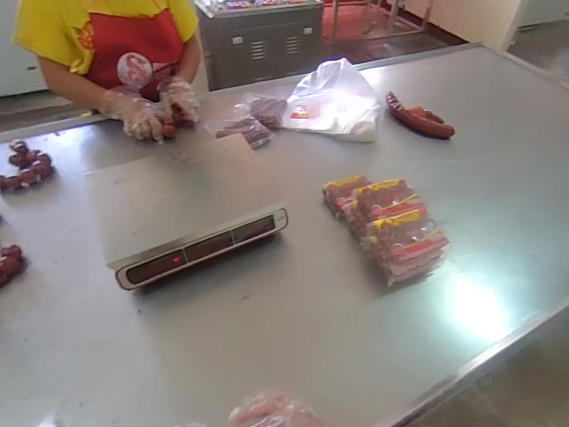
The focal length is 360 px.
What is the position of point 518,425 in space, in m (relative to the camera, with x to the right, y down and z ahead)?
(0.854, 0.772, 1.224)

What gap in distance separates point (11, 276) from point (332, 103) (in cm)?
86.7

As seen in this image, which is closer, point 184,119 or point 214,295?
point 214,295

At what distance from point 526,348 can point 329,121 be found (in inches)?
47.40

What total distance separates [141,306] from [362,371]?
17.84 inches

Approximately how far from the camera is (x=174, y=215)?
0.749 m

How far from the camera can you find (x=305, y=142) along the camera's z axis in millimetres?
1014

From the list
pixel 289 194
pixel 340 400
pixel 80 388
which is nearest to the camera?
pixel 80 388

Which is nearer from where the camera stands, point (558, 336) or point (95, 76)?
point (95, 76)

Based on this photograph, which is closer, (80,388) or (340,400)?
(80,388)

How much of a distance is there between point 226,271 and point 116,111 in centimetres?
57.2

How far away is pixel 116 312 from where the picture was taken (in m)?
0.681

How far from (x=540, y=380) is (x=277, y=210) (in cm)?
130.5

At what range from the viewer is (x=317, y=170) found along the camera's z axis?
0.941 metres

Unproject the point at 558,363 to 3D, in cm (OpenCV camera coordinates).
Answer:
(107.5, 58.9, 130.5)

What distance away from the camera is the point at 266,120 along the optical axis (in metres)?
1.073

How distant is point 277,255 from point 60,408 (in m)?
0.439

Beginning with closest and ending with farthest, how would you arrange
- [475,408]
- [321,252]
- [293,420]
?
[293,420] → [321,252] → [475,408]

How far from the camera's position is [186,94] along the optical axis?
1.063 m

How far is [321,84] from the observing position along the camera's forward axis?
1.077 metres

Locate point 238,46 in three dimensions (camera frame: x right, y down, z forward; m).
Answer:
(-0.236, -0.873, 1.888)

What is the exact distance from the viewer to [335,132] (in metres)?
1.031

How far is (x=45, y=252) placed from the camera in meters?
0.787
